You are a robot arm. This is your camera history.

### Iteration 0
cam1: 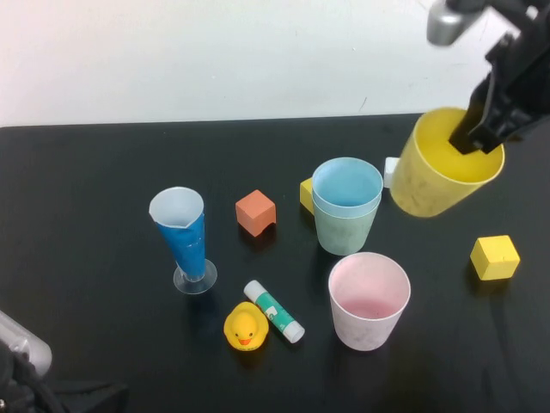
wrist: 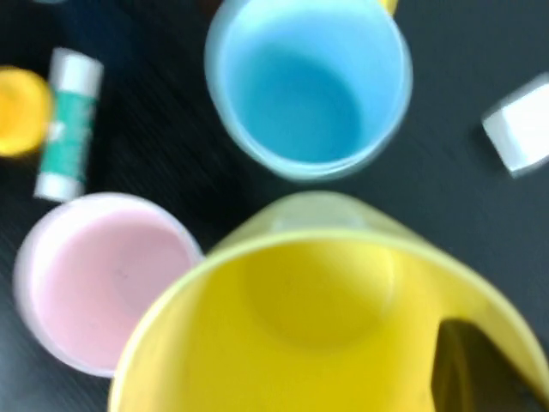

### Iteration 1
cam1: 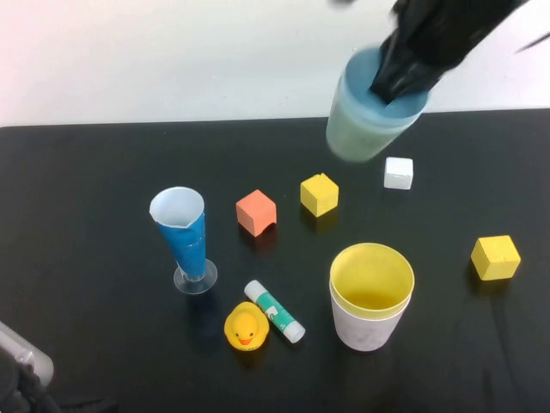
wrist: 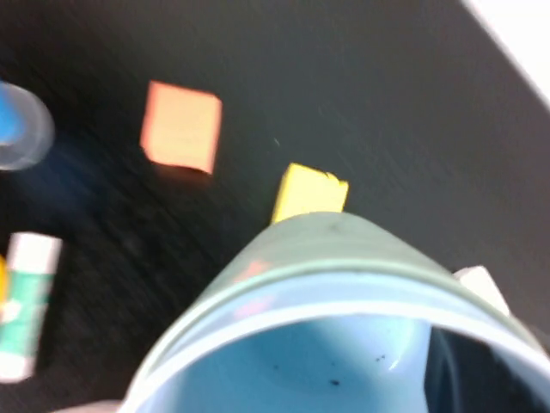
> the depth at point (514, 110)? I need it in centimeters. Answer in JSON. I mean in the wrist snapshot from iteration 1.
{"estimate_cm": 39.4}
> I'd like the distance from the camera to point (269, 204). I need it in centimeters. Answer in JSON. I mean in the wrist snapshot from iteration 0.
{"estimate_cm": 31.6}
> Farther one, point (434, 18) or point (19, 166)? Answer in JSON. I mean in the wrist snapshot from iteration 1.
{"estimate": "point (434, 18)"}
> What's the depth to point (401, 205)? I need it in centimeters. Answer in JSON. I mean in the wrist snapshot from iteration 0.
{"estimate_cm": 32.9}
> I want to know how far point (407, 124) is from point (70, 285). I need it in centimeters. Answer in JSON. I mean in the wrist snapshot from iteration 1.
{"estimate_cm": 25.2}
